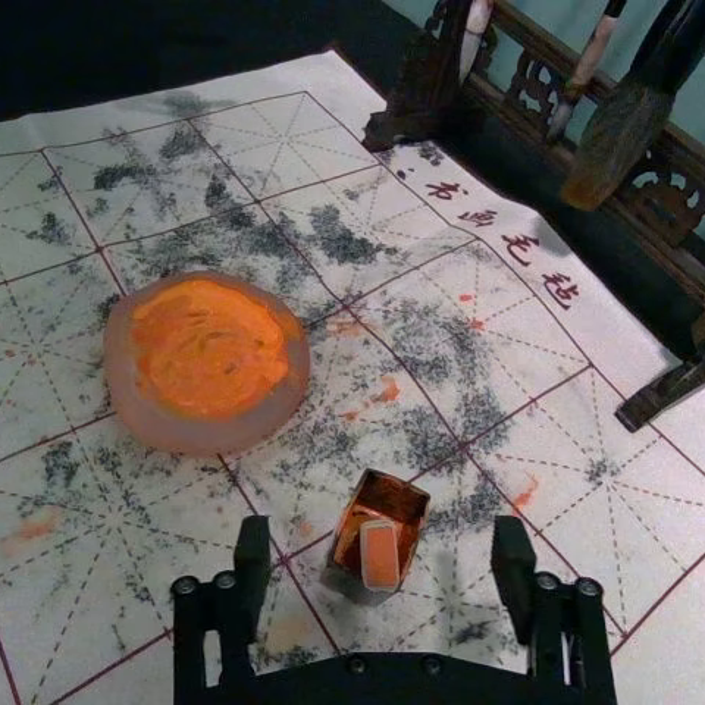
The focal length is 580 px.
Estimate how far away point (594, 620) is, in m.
0.129
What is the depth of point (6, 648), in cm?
20.1
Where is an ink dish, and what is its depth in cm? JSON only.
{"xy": [169, 429], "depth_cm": 24.8}
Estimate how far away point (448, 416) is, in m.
0.281
